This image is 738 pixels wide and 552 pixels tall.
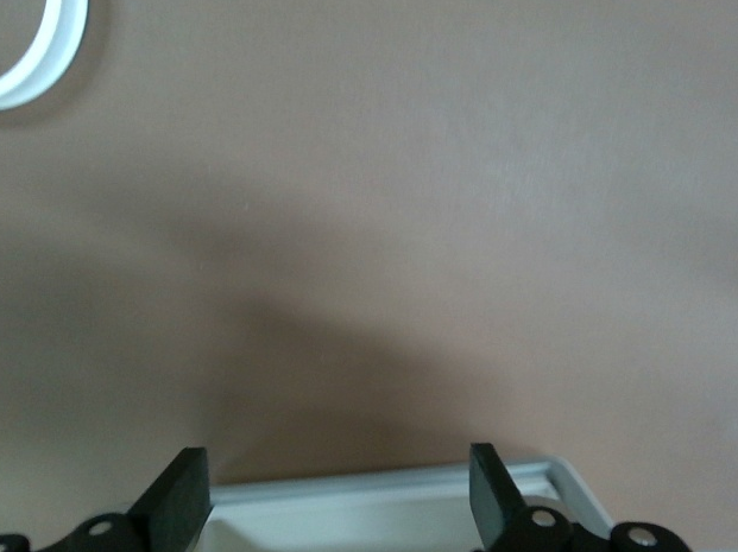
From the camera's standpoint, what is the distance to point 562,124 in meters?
0.29

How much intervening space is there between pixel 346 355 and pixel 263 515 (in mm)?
133

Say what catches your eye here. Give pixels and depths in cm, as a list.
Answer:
- white drawer (377,518): 32.6 cm

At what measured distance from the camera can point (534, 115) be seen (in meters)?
0.29

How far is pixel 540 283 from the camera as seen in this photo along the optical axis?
31.4cm

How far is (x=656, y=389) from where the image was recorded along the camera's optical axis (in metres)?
0.33

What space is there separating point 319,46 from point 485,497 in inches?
10.33

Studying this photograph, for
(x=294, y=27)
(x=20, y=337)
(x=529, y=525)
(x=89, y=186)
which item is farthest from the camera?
(x=20, y=337)

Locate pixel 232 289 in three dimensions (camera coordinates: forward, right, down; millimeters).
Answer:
(317, -94, 9)

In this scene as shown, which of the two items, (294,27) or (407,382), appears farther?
(407,382)

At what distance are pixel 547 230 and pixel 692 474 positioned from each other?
0.23 metres

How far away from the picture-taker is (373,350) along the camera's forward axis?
12.87 inches

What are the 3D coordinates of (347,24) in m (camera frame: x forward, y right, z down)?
(0.279, -0.013, -0.152)

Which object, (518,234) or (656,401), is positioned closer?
(518,234)

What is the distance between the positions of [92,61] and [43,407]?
249 mm

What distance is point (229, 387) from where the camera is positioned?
335 millimetres

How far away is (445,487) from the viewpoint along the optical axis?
331 millimetres

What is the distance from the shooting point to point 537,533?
0.10 metres
